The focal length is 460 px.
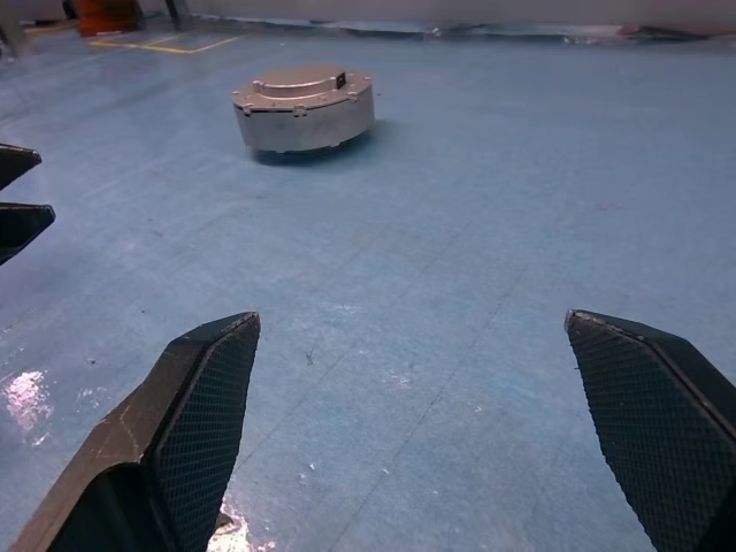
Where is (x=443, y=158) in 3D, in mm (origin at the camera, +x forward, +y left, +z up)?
(313, -56, 81)

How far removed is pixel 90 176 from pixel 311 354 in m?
0.28

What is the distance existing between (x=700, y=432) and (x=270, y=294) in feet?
0.56

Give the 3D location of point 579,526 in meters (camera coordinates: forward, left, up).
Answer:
(0.118, -0.057, -0.066)

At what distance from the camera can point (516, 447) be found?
0.14 meters

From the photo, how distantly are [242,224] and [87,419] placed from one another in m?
0.13

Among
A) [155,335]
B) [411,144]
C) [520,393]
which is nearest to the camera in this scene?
[520,393]

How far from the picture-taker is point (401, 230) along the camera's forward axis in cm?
24.1

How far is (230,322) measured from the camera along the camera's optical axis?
0.302ft

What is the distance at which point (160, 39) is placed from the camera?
80.4 centimetres

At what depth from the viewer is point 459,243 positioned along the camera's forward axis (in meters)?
0.23

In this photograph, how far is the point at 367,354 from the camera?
0.17 m

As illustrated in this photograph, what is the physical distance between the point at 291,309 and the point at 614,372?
0.453 ft

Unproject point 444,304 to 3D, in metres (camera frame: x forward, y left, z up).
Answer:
(0.193, -0.035, -0.012)

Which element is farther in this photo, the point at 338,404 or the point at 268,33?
the point at 268,33

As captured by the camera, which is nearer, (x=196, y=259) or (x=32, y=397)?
(x=32, y=397)

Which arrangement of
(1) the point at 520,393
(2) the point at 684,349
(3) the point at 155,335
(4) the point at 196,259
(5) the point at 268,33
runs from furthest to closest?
(5) the point at 268,33, (4) the point at 196,259, (3) the point at 155,335, (1) the point at 520,393, (2) the point at 684,349

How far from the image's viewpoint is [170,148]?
0.38 meters

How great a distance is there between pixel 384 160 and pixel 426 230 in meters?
0.10

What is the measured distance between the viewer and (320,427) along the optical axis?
14.9 centimetres

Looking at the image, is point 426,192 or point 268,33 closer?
point 426,192

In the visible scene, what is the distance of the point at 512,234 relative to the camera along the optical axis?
23.0 cm

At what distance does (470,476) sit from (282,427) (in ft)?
0.20
